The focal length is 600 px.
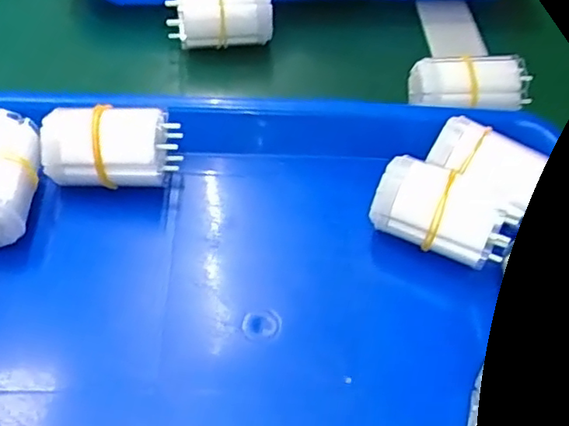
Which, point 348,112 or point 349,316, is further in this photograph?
point 348,112

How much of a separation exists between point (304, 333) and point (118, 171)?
12.0 cm

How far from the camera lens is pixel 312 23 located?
0.423m

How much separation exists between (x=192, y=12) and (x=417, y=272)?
210mm

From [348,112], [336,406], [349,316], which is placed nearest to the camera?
[336,406]

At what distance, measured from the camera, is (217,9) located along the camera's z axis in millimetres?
369

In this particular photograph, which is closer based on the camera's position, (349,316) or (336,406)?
(336,406)

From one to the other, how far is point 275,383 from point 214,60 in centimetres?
22.0

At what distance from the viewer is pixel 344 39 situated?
1.387ft

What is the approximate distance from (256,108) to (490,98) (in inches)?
5.20

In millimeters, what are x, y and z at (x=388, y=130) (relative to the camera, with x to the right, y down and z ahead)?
(58, -46, 334)

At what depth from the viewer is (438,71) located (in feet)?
1.130

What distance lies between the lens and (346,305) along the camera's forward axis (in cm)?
28.6

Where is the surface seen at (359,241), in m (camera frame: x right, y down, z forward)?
(0.038, 0.014, 0.306)

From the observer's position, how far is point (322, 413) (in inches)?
10.10

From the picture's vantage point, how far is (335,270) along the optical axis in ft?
0.971

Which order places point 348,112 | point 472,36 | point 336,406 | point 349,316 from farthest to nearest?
point 472,36, point 348,112, point 349,316, point 336,406

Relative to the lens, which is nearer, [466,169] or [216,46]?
[466,169]

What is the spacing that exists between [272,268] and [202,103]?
0.100 m

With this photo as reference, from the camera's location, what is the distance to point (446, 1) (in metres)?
0.441

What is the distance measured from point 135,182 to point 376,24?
218 millimetres

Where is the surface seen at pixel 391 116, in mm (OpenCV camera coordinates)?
(59, -53, 331)

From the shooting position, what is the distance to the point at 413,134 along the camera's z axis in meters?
0.335
